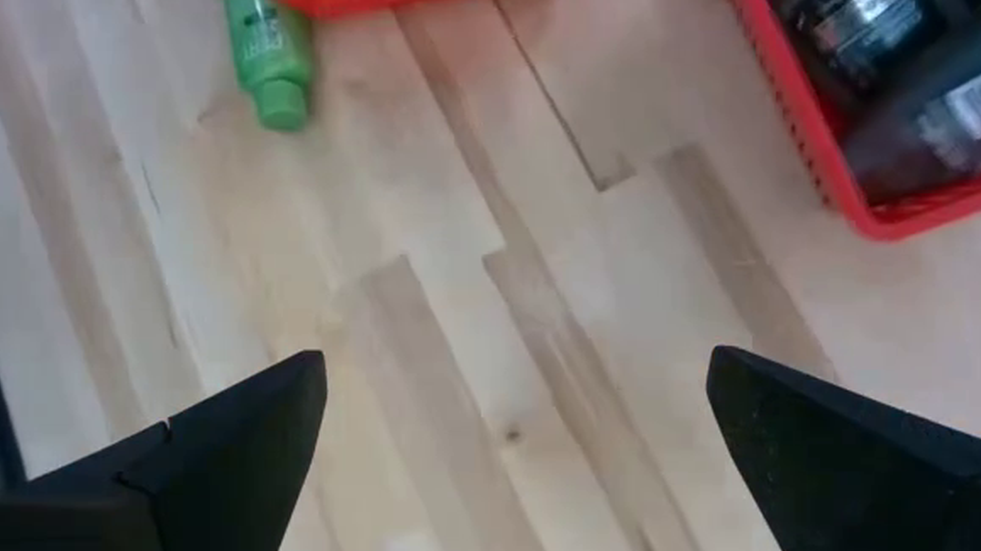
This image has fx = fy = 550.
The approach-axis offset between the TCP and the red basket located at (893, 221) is 5.0 centimetres.
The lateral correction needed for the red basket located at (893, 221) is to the right.
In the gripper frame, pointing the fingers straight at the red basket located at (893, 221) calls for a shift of 10.3 centimetres right and 2.0 centimetres up.
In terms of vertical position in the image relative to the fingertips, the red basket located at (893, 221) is further up.
